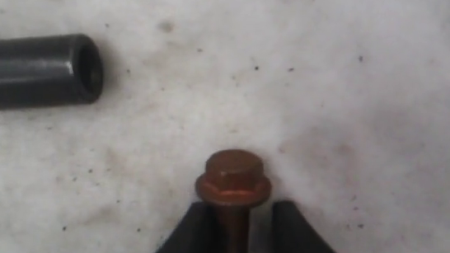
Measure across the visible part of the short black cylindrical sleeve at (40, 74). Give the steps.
True span: about 1.6 cm
Edges: (38, 37), (43, 106)
Span in the image = sqrt((43 - 38)^2 + (106 - 37)^2) = 69 px
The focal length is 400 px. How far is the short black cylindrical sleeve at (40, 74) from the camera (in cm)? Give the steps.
Depth = focal length * true span / span in the image = 400 * 1.6 / 69 = 9.3 cm
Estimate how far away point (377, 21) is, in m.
0.103
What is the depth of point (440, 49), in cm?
10.5
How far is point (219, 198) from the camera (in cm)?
9.8
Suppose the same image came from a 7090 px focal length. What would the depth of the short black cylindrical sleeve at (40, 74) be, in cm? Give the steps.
Depth = focal length * true span / span in the image = 7090 * 1.6 / 69 = 164.4 cm
